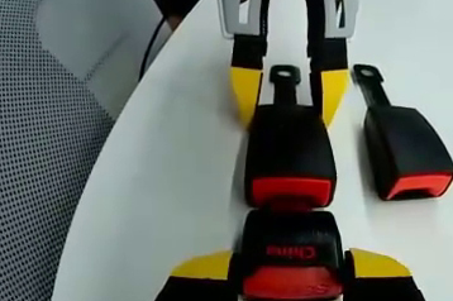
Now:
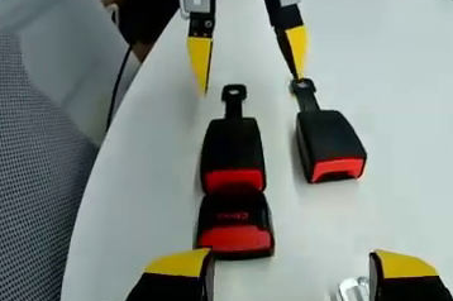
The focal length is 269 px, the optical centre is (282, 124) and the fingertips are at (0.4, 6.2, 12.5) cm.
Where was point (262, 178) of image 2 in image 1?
[330, 191]
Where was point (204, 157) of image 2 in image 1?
[251, 153]
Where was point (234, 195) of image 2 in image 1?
[293, 212]
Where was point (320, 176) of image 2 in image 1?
[398, 193]
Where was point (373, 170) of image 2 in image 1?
out of view
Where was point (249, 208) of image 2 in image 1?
[315, 236]
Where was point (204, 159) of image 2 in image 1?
[251, 157]
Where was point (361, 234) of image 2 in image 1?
[440, 267]
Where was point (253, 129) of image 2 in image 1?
[316, 123]
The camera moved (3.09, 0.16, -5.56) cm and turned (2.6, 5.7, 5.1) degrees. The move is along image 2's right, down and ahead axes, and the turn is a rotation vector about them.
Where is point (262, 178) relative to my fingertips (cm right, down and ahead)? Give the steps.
Same point in image 1: (330, 191)
Lens distortion: small
Without the rotation = (330, 191) rotated by (-2.6, -5.7, -5.1) degrees = (309, 200)
Parallax in x = 309 − 262 = 47 px
Pixels from centre = 309 − 282 = 27 px
Depth = (focal length × move right − pixels from centre × move ahead) ÷ parallax = (269 × 3.09 − 27 × (-5.56)) ÷ 47 = (831.21 − (-150.12)) ÷ 47 = 981.33 ÷ 47 = 20.9 cm
Right of the camera = (x − centre x) × depth ÷ focal length = (262 − 282) × 20.9 ÷ 269 = -1.6 cm
Down from the camera = (y − centre y) × depth ÷ focal length = (178 − 124) × 20.9 ÷ 269 = 4.2 cm
Offset = (right, down, depth) − fingertips = (-1.6, 4.2, 20.9) − (0.4, 6.2, 12.5) = (-2.0, -2.0, 8.4) cm
Would the fingertips close on that exact spot? no
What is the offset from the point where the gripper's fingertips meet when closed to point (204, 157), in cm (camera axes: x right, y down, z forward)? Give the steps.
Same point in image 1: (251, 153)
Lens distortion: too large to triangulate
Depth ≈ 19.8 cm
Right of the camera ≈ -5.9 cm
Down from the camera ≈ 2.5 cm
Offset = (right, down, depth) − fingertips = (-5.9, 2.5, 19.8) − (0.4, 6.2, 12.5) = (-6.3, -3.7, 7.3) cm
Would the fingertips close on that exact spot? no
